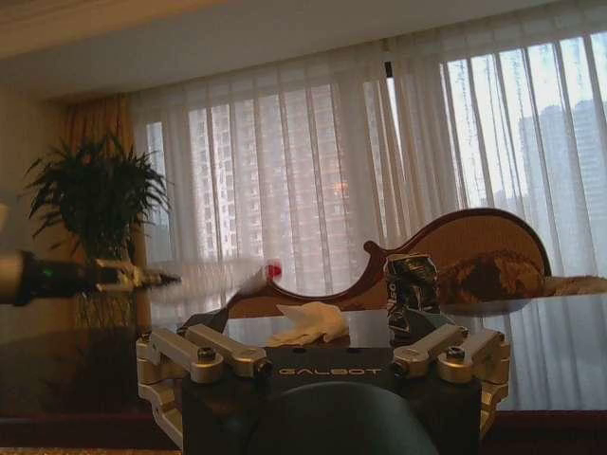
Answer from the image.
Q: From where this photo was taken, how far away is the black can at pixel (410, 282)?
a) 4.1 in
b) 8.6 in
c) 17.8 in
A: c)
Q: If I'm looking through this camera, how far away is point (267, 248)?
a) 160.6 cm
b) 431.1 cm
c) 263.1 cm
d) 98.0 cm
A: c)
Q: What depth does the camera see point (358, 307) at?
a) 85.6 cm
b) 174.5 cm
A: b)
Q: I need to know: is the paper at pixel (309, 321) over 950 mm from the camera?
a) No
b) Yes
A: a)
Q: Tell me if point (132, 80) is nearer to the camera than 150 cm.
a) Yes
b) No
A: b)
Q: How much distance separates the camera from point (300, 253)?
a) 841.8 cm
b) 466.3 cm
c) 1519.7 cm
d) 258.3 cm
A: d)
